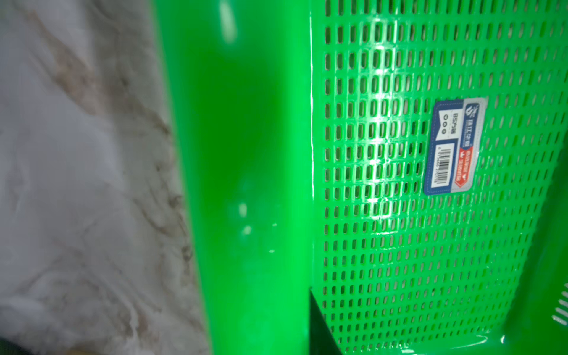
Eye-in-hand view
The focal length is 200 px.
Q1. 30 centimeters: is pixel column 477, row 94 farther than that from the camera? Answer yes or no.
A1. no

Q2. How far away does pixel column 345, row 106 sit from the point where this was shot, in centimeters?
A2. 12.1

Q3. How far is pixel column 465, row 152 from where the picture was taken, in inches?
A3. 5.3

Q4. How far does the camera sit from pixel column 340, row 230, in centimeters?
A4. 14.2

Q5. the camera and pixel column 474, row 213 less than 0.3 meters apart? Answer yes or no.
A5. yes

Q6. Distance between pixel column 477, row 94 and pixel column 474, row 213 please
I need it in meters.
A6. 0.080

